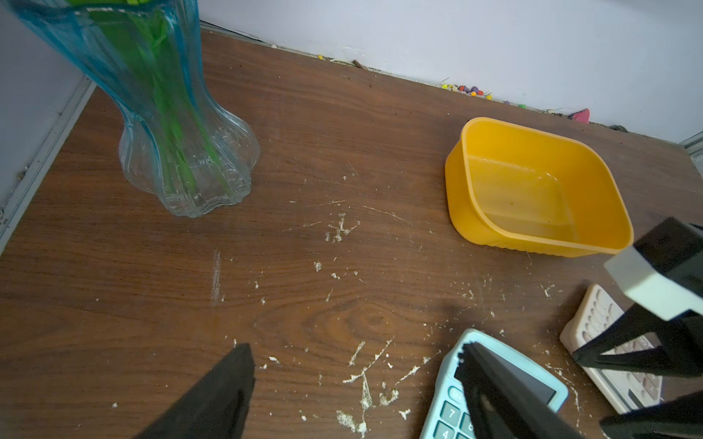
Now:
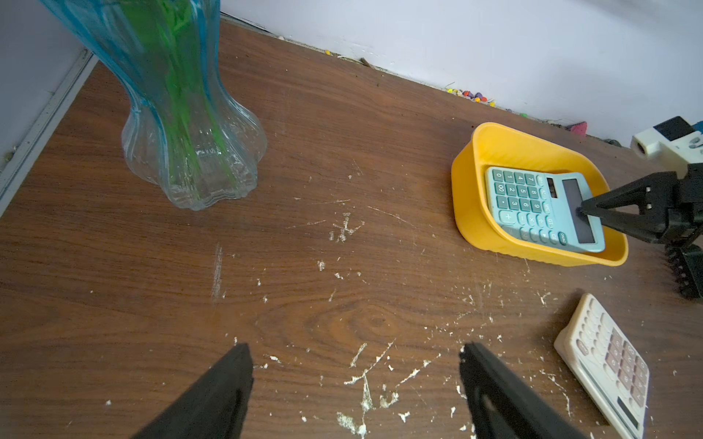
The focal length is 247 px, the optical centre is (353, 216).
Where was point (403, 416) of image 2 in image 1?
[404, 413]
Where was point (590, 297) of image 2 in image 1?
[597, 288]
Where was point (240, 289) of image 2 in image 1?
[238, 292]
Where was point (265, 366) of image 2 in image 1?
[264, 366]
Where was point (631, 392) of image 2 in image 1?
[643, 384]
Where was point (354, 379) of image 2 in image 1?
[353, 377]
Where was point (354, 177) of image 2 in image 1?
[349, 178]
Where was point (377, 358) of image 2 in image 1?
[376, 356]
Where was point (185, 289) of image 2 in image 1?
[185, 294]
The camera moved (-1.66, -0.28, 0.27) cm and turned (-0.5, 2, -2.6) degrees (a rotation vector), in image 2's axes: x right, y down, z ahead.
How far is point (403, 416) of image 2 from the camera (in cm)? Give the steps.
Same point in image 1: (404, 413)
Lens distortion: small, but non-square pixels can throw off triangulation
Depth by eye ≈ 25.1 cm
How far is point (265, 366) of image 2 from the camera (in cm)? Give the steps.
Same point in image 1: (264, 366)
Lens distortion: small, but non-square pixels can throw off triangulation
Depth by eye ≈ 23.5 cm
